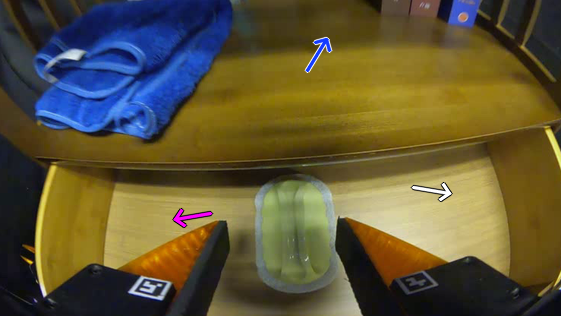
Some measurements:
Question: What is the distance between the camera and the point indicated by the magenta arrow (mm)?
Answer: ~253 millimeters

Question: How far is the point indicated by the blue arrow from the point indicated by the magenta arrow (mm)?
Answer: ~265 millimeters

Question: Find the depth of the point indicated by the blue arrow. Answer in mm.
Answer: ~201 millimeters

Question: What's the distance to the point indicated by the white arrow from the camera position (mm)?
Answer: ~225 millimeters

